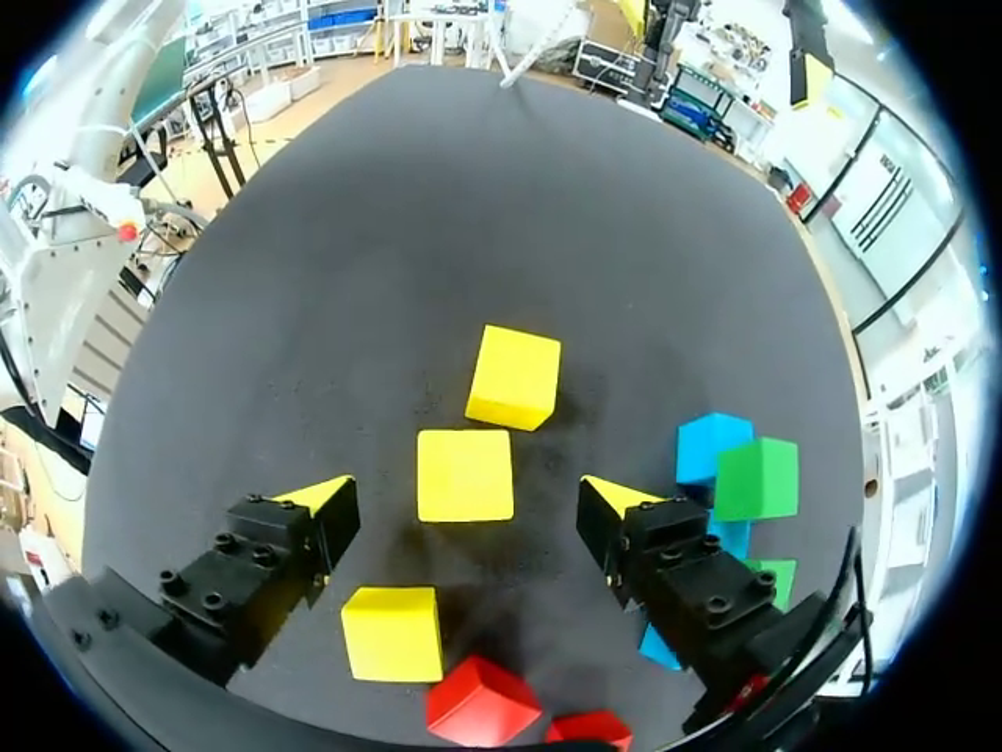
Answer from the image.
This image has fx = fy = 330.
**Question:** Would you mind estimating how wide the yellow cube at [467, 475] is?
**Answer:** 30 mm.

